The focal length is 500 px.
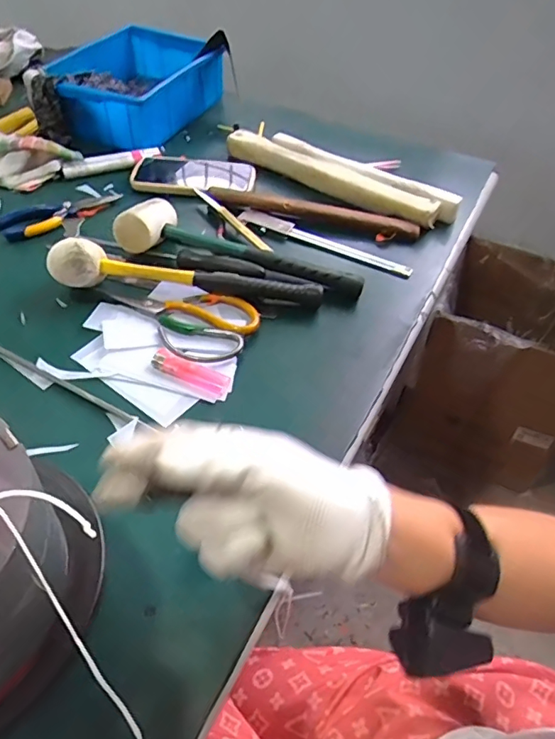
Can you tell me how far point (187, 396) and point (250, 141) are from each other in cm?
46.3

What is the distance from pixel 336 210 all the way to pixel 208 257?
0.189m

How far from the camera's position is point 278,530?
0.274m

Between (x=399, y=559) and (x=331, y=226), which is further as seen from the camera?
(x=331, y=226)

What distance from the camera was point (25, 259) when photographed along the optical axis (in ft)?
1.934

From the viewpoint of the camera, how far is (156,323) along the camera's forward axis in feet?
1.698

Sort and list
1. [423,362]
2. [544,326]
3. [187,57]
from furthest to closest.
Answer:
[544,326] → [423,362] → [187,57]

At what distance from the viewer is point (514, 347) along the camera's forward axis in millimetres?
1024

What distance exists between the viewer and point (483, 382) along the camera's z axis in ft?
3.599

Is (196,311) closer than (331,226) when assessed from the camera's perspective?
Yes

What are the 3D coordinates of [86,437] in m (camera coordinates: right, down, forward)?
(-0.163, 0.058, 0.429)

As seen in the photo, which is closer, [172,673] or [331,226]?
[172,673]

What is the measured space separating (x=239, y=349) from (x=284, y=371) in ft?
0.164

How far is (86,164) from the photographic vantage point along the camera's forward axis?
0.716 m

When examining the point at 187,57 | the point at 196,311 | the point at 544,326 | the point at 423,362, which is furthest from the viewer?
the point at 544,326

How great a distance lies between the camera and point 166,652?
325 mm

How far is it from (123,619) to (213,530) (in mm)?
116

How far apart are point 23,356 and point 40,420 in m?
0.084

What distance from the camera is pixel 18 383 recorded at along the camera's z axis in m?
0.467

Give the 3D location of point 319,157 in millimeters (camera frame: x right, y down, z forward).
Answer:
(62, -313, 737)

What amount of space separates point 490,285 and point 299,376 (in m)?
1.013

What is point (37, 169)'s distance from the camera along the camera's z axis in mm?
700

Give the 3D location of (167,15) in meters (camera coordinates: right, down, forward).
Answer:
(-0.322, -1.033, 1.461)
